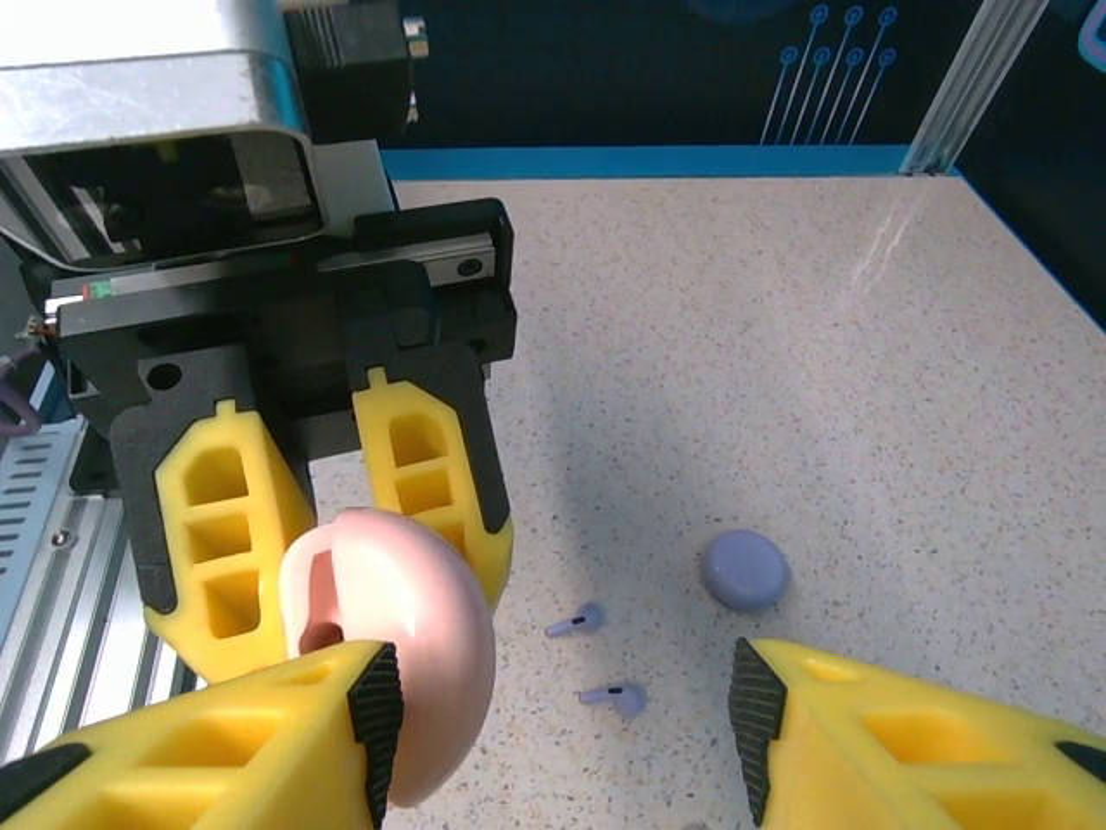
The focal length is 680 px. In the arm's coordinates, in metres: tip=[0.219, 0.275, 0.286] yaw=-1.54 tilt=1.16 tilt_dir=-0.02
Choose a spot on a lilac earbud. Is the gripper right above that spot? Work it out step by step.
Lilac earbud: at (628, 695)
Going straight down, the gripper lands: below the picture
Offset right in the picture ≈ 0.061 m
Offset up in the picture ≈ 0.082 m
Picture right, in the arm's axes = (cos(yaw), sin(yaw)) = (cos(-1.54), sin(-1.54)) = (0.031, -1.000)
Picture up, in the arm's axes = (-sin(yaw), cos(yaw)) = (1.000, 0.031)
Move = offset right · picture right + offset up · picture up = 0.061 · (0.031, -1.000) + 0.082 · (1.000, 0.031) = (0.084, -0.058) m
Goal = tip + move = (0.219, 0.275) + (0.084, -0.058) = (0.303, 0.217) m
Length of the move = √(0.084² + (-0.058)²) = 0.102 m
Lined up (within 0.02 m)? 0.102 ≥ 0.02, so no
